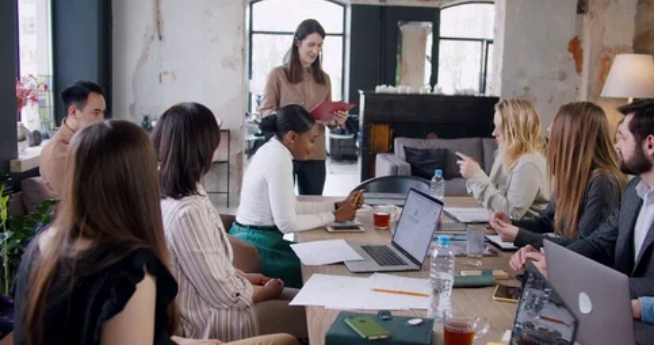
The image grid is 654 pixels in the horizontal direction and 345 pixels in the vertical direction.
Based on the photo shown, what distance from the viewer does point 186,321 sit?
84.0 inches

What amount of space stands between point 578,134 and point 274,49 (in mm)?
10665

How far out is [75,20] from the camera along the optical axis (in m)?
5.65

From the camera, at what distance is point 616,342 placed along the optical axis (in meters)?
1.48

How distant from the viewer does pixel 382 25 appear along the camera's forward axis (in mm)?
12214

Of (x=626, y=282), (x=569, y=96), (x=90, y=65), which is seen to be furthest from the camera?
(x=569, y=96)

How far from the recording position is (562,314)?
1.32 meters

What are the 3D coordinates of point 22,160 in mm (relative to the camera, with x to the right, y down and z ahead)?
(-1837, -73, 4045)

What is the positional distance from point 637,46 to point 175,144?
19.4 feet

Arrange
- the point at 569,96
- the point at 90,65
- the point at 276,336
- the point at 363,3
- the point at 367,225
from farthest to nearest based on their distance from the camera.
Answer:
the point at 363,3 → the point at 569,96 → the point at 90,65 → the point at 367,225 → the point at 276,336

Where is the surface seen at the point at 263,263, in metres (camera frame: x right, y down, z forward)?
(-0.28, 0.40, 2.92)

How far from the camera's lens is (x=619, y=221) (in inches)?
96.0

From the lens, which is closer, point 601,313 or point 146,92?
point 601,313

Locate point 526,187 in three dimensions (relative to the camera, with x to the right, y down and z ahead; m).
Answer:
(1.01, 0.08, 3.34)

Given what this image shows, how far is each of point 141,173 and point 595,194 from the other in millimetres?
1962

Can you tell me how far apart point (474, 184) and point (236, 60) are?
348cm

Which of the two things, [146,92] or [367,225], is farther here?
[146,92]

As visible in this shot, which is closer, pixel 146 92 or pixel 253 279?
pixel 253 279

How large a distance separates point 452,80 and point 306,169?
9.33 metres

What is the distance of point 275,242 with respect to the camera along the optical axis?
296 centimetres

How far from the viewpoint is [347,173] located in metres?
10.4

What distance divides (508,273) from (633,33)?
528 cm

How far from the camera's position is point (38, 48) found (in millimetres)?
5348
